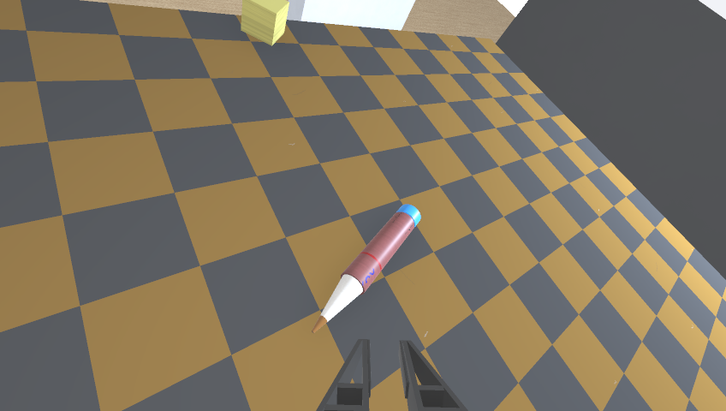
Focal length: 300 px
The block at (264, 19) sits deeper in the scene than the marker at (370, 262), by 90mm.
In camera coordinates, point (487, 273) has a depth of 242mm.
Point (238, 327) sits 157mm from the camera.
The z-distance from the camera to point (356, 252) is 207mm.
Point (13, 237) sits 142mm from the camera.
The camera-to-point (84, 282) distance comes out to 143mm.
